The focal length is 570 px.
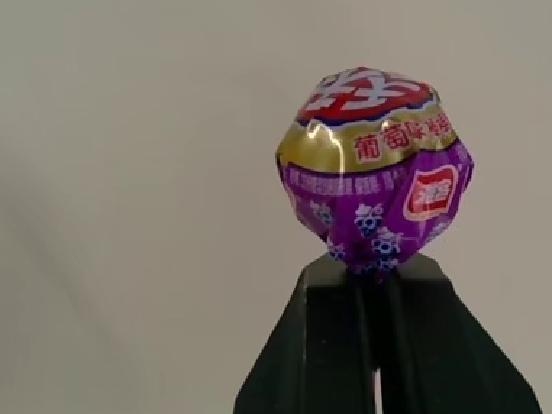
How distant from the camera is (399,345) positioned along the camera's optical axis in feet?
0.230

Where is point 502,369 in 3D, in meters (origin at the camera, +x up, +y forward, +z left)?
(-0.020, 0.066, -0.027)

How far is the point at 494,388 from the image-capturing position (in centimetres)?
6.4

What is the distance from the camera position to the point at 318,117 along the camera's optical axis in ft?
0.287

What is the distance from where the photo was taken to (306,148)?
0.283 ft

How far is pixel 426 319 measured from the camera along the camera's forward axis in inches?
2.89

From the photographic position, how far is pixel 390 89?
9.1 centimetres

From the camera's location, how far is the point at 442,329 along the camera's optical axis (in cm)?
7.1

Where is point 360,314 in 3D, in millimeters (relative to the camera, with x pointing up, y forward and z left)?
(-15, 77, -11)

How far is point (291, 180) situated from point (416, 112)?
2.2 centimetres

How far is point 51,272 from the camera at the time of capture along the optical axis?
8.68 inches

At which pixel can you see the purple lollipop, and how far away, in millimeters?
[375, 168], 81 millimeters

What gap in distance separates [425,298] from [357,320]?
0.42 inches
